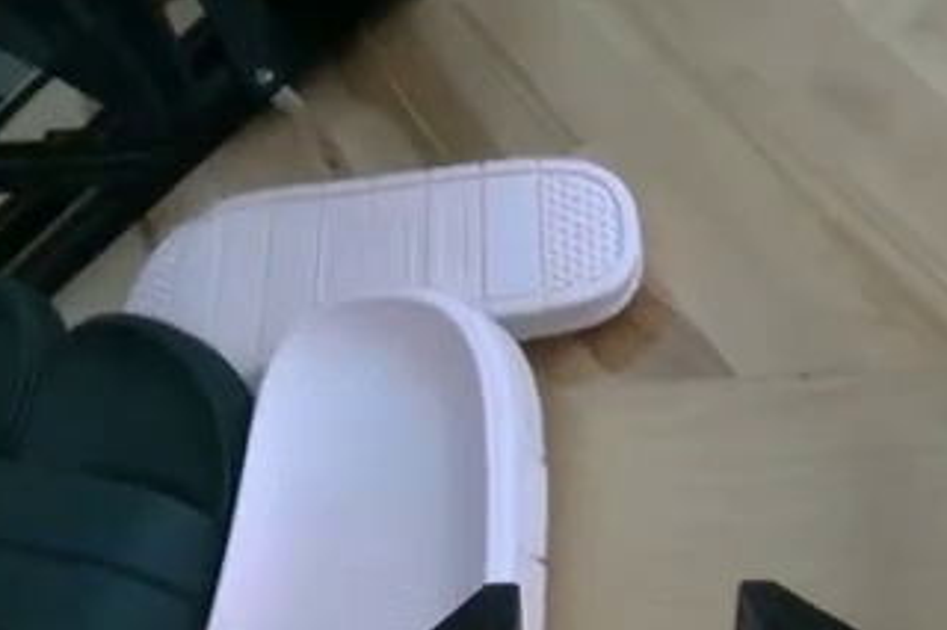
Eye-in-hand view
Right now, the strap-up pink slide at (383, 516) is 5 in from the gripper tips.
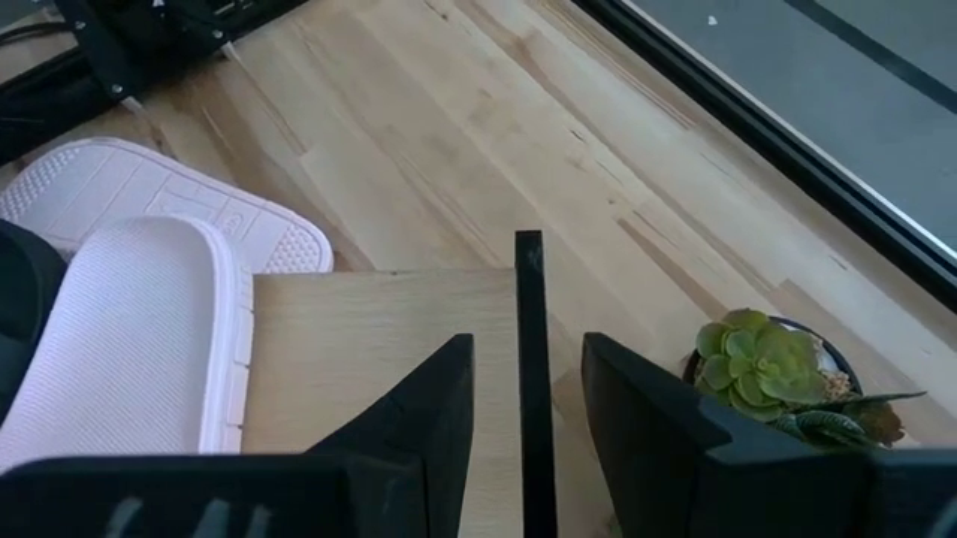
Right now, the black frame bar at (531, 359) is 3 in from the gripper tips.
